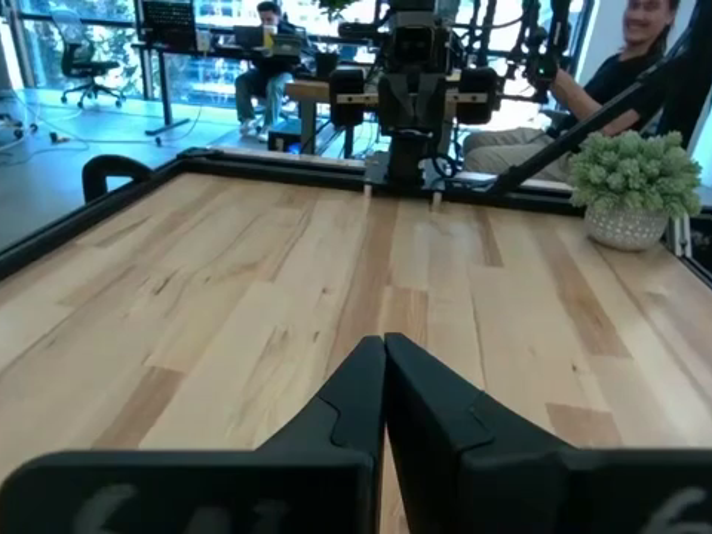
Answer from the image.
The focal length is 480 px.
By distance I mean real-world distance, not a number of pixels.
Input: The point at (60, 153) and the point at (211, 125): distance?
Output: 147.1 cm.
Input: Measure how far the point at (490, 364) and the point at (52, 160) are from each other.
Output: 411.5 cm.
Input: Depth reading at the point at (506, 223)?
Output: 69.2 cm.
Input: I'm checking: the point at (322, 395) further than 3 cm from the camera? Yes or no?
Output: Yes.
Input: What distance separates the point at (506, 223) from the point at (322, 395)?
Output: 66.0 cm.
